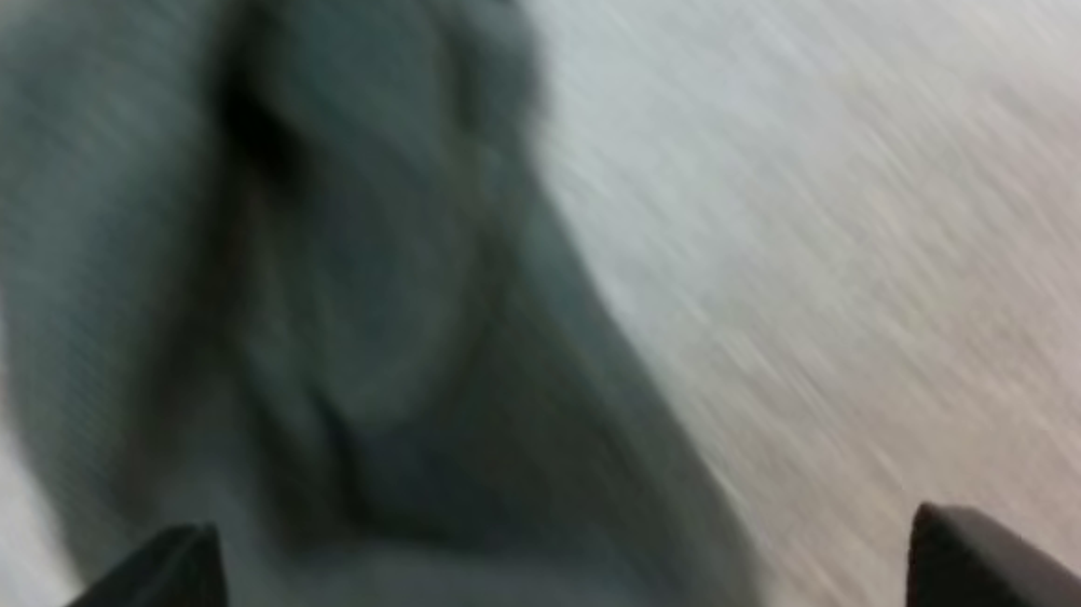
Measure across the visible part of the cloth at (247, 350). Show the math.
Physical span ≈ 14.7 cm
Opposite edges: (17, 438), (566, 229)
Span in pixels = √((566 - 17)² + (438 - 229)²) = 587 px
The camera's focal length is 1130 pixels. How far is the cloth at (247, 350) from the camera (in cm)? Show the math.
Distance from the camera = focal length × physical span / span in pixels = 1130 × 14.7 / 587 = 28.3 cm
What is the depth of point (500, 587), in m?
0.26
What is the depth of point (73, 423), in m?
0.26
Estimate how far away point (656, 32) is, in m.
0.28
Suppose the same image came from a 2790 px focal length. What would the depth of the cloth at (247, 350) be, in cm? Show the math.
Distance from the camera = focal length × physical span / span in pixels = 2790 × 14.7 / 587 = 69.9 cm
